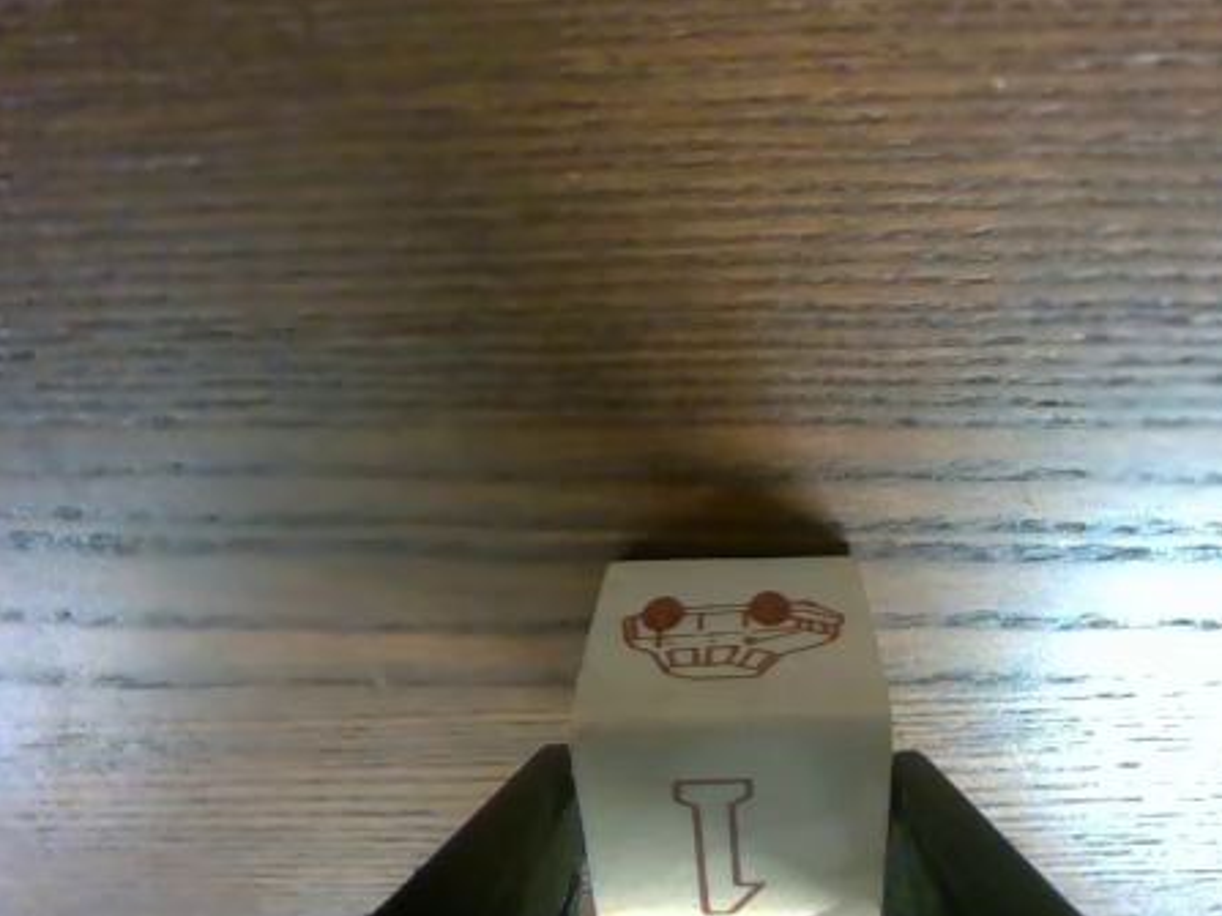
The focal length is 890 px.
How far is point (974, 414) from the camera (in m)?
0.10
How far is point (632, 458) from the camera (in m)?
0.10
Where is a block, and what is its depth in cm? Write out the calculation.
Position in the image: (731, 720)
Endpoints: (572, 741), (889, 741)
Apparent size = 889 − 572 = 317 px
True size ≈ 3.0 cm
Distance = focal length × true size ÷ apparent size = 890 × 3.0 ÷ 317 = 8.4 cm
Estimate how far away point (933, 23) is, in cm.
8.5
